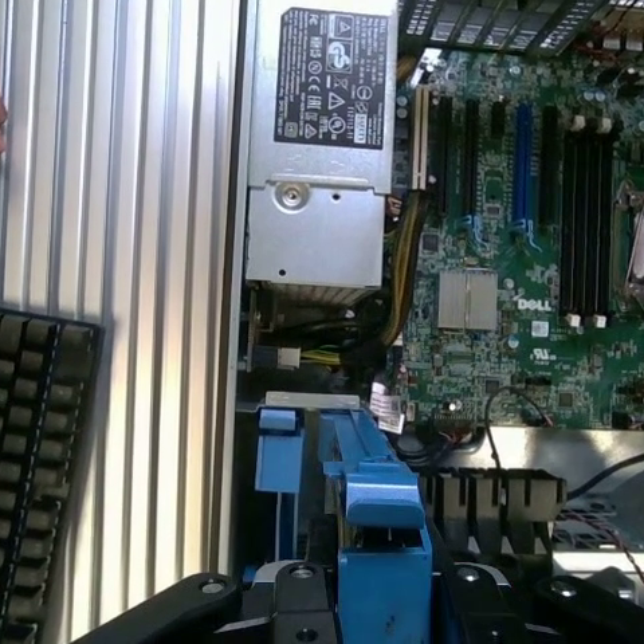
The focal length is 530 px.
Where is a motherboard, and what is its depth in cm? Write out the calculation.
Location: (589, 262)
Opposite edges: (576, 427), (579, 54)
Span in the image = sqrt((579 - 576)^2 + (427 - 54)^2) = 373 px
Actual span: about 28.6 cm
Distance = focal length * actual span / span in the image = 530 * 28.6 / 373 = 40.6 cm
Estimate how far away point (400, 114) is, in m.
0.386
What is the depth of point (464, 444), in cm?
40.2
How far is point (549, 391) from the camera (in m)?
0.394
